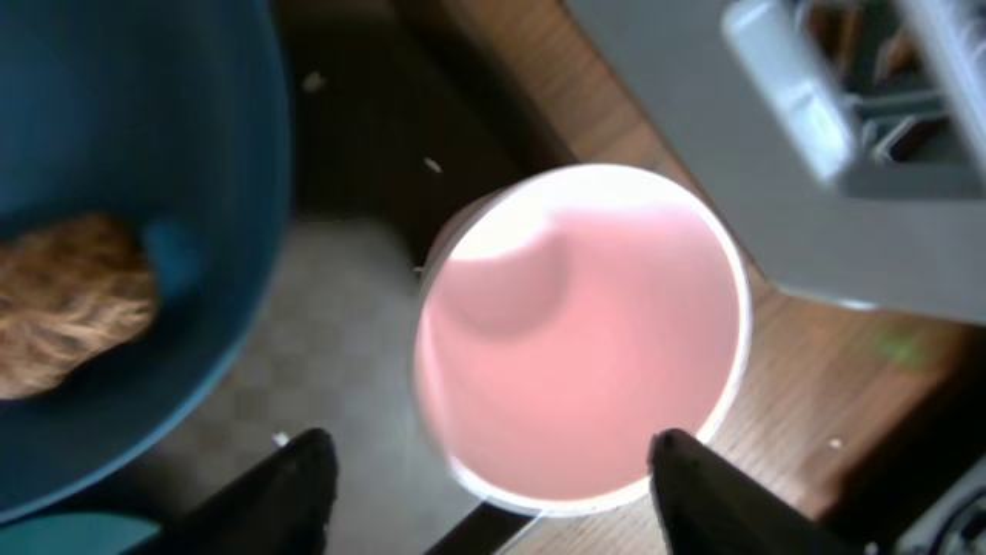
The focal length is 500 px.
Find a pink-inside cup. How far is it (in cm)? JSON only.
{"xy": [610, 259], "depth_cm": 14.5}
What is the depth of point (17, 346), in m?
0.134
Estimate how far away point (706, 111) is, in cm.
15.9
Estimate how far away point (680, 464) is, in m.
0.083
